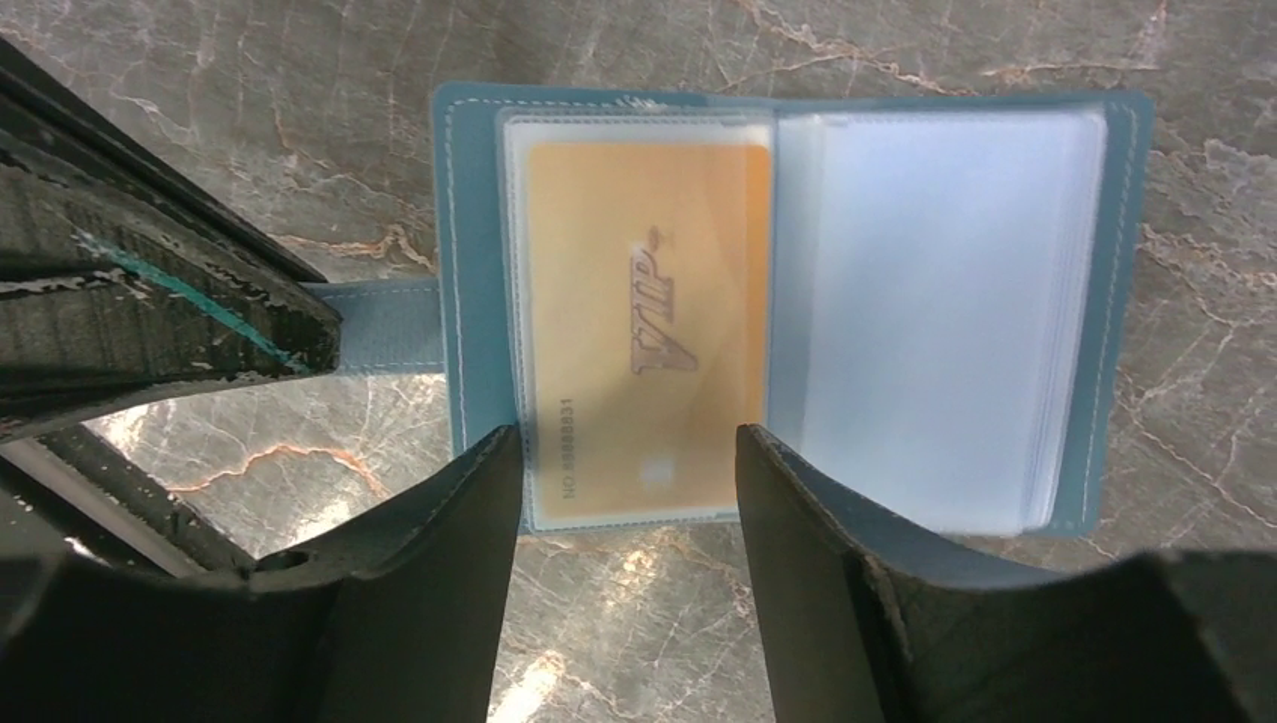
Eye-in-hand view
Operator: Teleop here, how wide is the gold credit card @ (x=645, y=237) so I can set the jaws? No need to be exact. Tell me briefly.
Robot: The gold credit card @ (x=645, y=237): about 53 millimeters.
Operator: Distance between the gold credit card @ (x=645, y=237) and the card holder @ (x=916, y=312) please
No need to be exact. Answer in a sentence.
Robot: It comes to 65 millimeters.
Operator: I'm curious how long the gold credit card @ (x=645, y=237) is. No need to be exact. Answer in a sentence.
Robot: It comes to about 86 millimeters.
